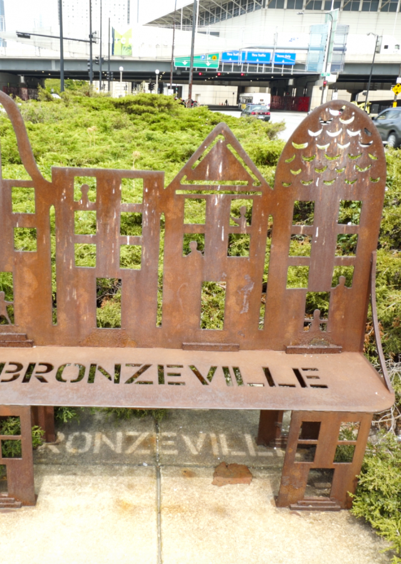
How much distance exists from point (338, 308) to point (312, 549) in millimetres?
1231

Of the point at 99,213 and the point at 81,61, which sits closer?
the point at 99,213

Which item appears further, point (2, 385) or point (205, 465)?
point (205, 465)

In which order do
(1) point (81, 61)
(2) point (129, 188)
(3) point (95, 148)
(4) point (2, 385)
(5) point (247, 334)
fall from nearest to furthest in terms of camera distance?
(4) point (2, 385) < (5) point (247, 334) < (2) point (129, 188) < (3) point (95, 148) < (1) point (81, 61)

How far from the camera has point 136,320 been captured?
2785 millimetres

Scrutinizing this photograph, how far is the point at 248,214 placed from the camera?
431 centimetres

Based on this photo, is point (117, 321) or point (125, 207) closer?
point (125, 207)

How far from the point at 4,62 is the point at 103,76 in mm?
11519

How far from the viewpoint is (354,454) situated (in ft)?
8.11

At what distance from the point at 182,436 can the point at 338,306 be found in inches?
49.2

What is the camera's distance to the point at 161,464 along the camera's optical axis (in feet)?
9.31

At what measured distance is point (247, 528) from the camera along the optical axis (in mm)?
2395

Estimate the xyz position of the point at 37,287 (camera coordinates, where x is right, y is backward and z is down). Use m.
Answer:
(-0.89, -2.72, 0.03)

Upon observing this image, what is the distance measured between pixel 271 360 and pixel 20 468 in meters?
1.38

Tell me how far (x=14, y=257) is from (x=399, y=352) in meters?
2.52

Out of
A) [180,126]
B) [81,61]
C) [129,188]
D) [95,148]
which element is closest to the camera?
[129,188]

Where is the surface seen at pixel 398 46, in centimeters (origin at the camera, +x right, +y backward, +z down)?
(1874, -4716, -2229)

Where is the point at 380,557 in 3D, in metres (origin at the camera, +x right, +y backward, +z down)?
(0.81, -2.25, 1.24)

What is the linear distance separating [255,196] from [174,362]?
38.9 inches

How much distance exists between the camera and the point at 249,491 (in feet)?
8.71

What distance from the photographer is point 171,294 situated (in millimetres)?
2771

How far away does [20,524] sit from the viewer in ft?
7.64

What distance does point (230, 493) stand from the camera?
8.64ft
